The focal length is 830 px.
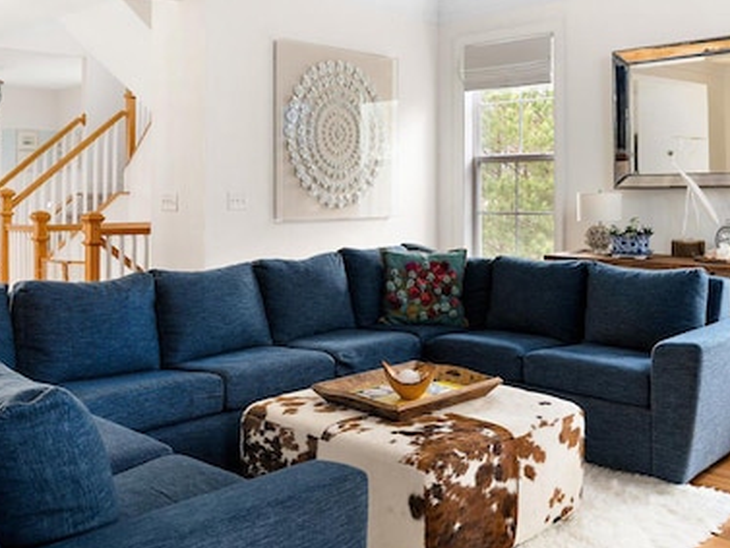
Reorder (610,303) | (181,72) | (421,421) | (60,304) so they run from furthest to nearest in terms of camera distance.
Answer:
(181,72), (610,303), (60,304), (421,421)

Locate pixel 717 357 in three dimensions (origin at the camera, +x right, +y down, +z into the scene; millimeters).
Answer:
(1438, 338, 3375)

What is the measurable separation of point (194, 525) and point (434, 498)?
1092 millimetres

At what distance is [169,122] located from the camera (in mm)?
5160

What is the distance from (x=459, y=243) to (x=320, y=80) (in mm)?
1688

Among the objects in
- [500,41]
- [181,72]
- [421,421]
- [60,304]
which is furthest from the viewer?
[500,41]

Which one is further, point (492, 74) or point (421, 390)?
point (492, 74)

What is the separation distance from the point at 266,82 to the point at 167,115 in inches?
25.8

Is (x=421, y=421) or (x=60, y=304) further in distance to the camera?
(x=60, y=304)

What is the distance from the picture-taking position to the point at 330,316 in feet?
14.5

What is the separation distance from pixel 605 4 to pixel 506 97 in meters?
1.01

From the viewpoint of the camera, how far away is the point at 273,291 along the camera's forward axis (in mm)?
4242

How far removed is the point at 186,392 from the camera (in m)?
3.37

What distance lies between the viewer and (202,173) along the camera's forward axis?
4.96 metres

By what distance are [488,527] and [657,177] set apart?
3.30m

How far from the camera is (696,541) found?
2820mm

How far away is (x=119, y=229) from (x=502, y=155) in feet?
9.17

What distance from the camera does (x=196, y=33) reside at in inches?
194

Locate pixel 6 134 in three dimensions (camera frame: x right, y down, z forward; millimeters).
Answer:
(-4643, -1813, 10666)

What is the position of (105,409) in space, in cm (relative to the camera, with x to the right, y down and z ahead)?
(-97, 50, 313)

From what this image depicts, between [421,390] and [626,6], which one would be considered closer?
[421,390]

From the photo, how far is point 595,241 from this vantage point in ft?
17.6

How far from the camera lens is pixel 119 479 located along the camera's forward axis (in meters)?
2.12
